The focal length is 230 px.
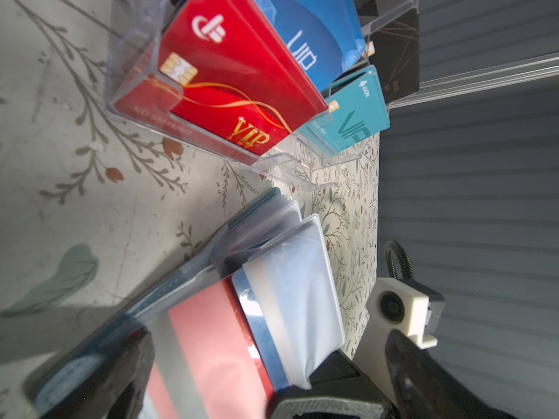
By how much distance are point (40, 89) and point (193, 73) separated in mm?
48

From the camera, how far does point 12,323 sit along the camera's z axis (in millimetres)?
65

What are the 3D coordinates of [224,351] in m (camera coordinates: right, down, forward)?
(-0.027, 0.065, 0.114)

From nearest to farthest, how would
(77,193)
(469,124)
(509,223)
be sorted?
(77,193) < (509,223) < (469,124)

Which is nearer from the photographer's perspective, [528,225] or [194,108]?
[194,108]

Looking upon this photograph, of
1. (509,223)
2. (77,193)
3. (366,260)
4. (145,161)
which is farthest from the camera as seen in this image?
(509,223)

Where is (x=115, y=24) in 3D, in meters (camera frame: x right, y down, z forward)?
(-0.064, -0.067, 0.088)

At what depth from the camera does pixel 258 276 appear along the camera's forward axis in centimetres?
12.3

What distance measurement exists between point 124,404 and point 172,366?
0.023 m

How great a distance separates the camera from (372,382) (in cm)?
17.6

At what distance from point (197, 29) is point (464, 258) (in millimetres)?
751

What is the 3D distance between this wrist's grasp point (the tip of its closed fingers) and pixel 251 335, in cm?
3.2

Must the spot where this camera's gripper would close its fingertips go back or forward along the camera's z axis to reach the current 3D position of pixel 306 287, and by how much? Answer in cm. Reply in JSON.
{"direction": "forward", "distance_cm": 4.4}

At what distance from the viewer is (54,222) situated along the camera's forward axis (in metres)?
0.073

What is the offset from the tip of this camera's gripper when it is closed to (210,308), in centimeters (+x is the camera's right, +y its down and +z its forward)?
(-2.7, -0.7, 1.6)

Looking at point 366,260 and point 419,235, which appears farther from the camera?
point 419,235

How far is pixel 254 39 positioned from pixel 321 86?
2.52 inches

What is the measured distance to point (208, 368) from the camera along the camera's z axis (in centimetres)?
10.9

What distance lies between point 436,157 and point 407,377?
72.5cm

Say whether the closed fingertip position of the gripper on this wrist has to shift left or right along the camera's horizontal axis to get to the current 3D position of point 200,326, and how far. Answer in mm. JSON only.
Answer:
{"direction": "left", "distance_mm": 31}

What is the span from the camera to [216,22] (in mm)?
75

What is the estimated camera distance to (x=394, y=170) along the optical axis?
71.5 cm

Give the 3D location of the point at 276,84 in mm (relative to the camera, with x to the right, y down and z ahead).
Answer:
(-1, -53, 108)

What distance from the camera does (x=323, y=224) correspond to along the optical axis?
0.296 m

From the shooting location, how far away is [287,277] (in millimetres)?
131

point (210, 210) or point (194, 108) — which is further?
point (210, 210)

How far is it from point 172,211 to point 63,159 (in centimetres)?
4.5
